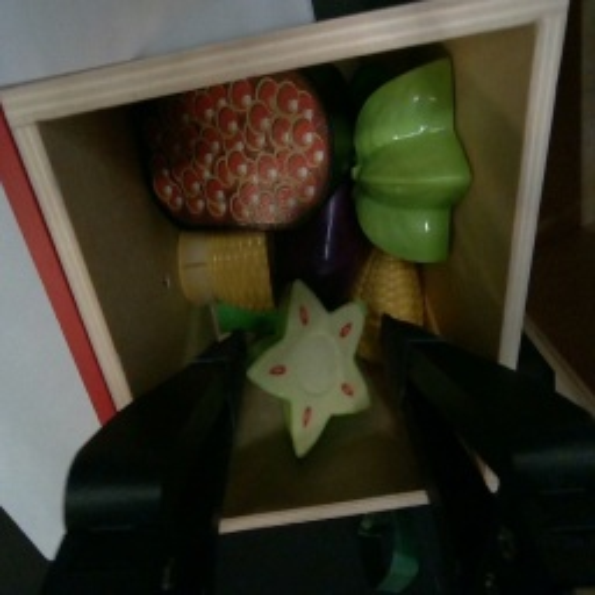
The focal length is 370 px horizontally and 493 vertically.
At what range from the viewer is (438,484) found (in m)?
0.11

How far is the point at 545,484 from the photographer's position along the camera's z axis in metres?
0.07

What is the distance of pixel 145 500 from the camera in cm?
7.0

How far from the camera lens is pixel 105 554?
0.07 meters

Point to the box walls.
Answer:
[59,256]

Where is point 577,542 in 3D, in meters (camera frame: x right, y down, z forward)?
(0.050, 0.034, 0.066)

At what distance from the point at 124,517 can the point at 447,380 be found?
0.259 ft

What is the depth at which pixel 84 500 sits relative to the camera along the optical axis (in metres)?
0.07

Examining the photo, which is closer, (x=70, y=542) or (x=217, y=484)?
(x=70, y=542)

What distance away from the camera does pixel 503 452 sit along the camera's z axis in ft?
0.24

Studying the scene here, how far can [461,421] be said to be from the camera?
9.0 centimetres

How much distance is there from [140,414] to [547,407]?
92 millimetres

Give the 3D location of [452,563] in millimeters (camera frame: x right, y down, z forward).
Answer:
(43, 56, 101)

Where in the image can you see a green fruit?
[414,159]

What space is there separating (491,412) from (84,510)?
8.5 cm

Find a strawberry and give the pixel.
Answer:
(240, 152)

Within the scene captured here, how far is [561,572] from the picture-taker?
6.3cm
